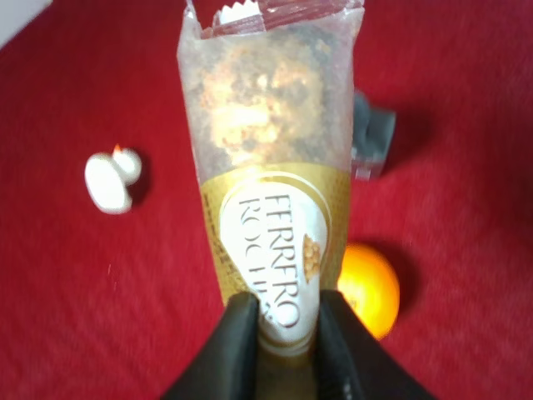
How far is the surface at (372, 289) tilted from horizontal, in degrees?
16 degrees
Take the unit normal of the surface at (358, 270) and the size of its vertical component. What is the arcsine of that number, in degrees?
56 degrees
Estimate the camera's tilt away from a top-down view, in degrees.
7 degrees
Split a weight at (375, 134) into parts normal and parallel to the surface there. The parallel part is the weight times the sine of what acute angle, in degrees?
18 degrees
